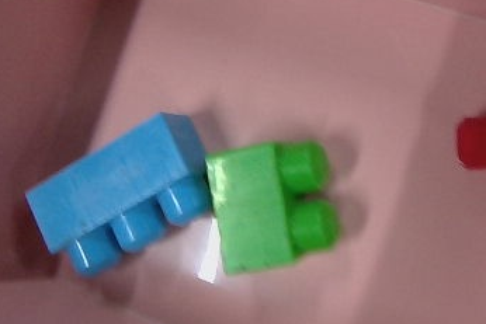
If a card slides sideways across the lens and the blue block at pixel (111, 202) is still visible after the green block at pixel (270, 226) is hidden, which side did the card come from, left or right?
Right
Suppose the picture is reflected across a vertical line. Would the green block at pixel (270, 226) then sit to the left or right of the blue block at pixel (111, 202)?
Left
